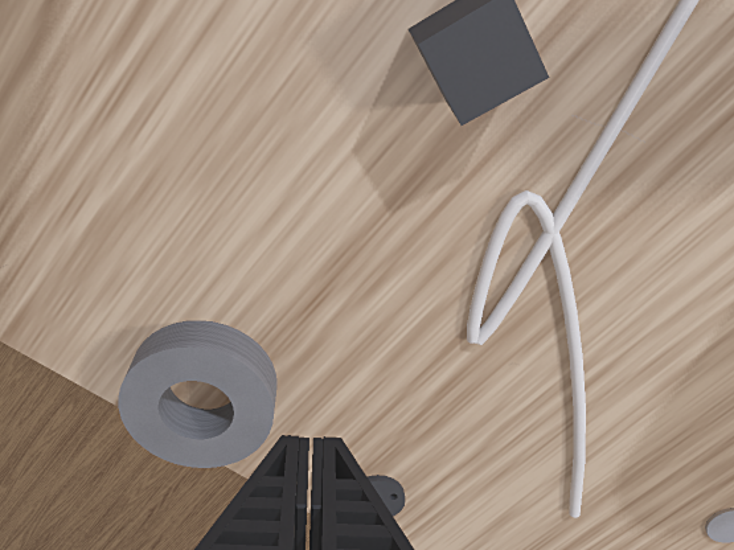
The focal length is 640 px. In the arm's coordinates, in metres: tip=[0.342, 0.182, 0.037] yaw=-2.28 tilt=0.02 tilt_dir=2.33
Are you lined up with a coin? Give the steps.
Coin: at (730, 525)
Where the gripper would land: (319, 231)
Error right in the picture ≈ 0.208 m
Error up in the picture ≈ -0.152 m
Picture right, in the arm's axes = (cos(yaw), sin(yaw)) = (cos(-2.28), sin(-2.28)) = (-0.651, -0.759)
Picture up, in the arm's axes = (-sin(yaw), cos(yaw)) = (0.759, -0.651)
Move = error right × picture right + error up × picture up = 0.208 × (-0.651, -0.759) + (-0.152) × (0.759, -0.651) = (-0.251, -0.059) m
New position = tip + move = (0.342, 0.182) + (-0.251, -0.059) = (0.091, 0.123) m
Length of the move = √((-0.251)² + (-0.059)²) = 0.258 m
Lined up (within 0.02 m)? 0.258 ≥ 0.02, so no
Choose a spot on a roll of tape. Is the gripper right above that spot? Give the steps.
Roll of tape: at (188, 423)
Where the gripper would land: (319, 231)
Error right in the picture ≈ -0.055 m
Error up in the picture ≈ -0.093 m
Picture right, in the arm's axes = (cos(yaw), sin(yaw)) = (cos(-2.28), sin(-2.28)) = (-0.651, -0.759)
Picture up, in the arm's axes = (-sin(yaw), cos(yaw)) = (0.759, -0.651)
Move = error right × picture right + error up × picture up = -0.055 × (-0.651, -0.759) + (-0.093) × (0.759, -0.651) = (-0.035, 0.102) m
New position = tip + move = (0.342, 0.182) + (-0.035, 0.102) = (0.307, 0.284) m
Length of the move = √((-0.035)² + 0.102²) = 0.108 m
Lined up (within 0.02 m)? 0.108 ≥ 0.02, so no
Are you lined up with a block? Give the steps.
Block: at (479, 50)
Where the gripper would land: (319, 231)
Error right in the picture ≈ 0.046 m
Error up in the picture ≈ 0.076 m
Picture right, in the arm's axes = (cos(yaw), sin(yaw)) = (cos(-2.28), sin(-2.28)) = (-0.651, -0.759)
Picture up, in the arm's axes = (-sin(yaw), cos(yaw)) = (0.759, -0.651)
Move = error right × picture right + error up × picture up = 0.046 × (-0.651, -0.759) + 0.076 × (0.759, -0.651) = (0.028, -0.084) m
New position = tip + move = (0.342, 0.182) + (0.028, -0.084) = (0.370, 0.098) m
Length of the move = √(0.028² + (-0.084)²) = 0.089 m
Lined up (within 0.02 m)? 0.089 ≥ 0.02, so no
